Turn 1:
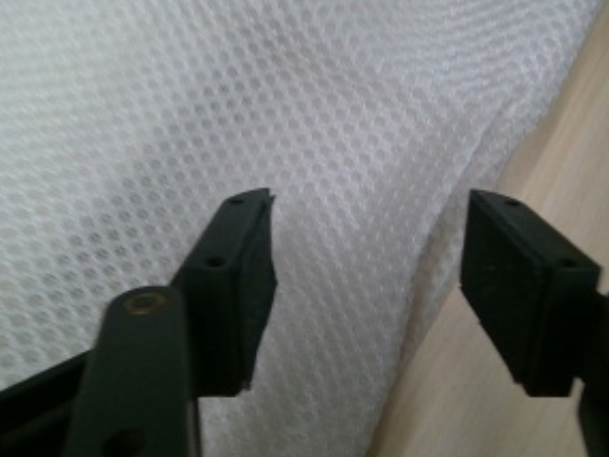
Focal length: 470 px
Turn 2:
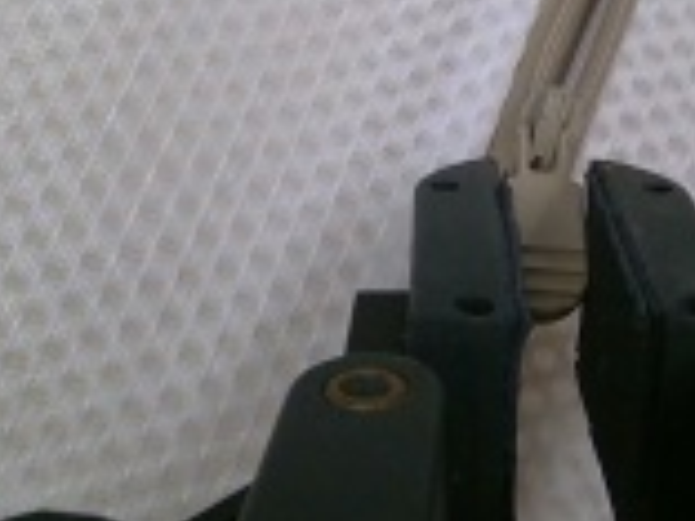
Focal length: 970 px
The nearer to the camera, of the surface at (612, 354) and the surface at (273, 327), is the surface at (612, 354).
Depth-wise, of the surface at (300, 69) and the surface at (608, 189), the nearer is the surface at (608, 189).
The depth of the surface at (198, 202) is 13.0 centimeters.
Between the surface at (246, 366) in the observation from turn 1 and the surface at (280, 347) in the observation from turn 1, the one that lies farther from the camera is the surface at (280, 347) in the observation from turn 1.
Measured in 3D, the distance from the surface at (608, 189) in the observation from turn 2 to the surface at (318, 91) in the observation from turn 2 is 5.0 centimeters.
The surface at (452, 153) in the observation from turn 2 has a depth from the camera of 13.3 centimeters.
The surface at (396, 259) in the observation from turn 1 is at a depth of 12.2 centimeters.
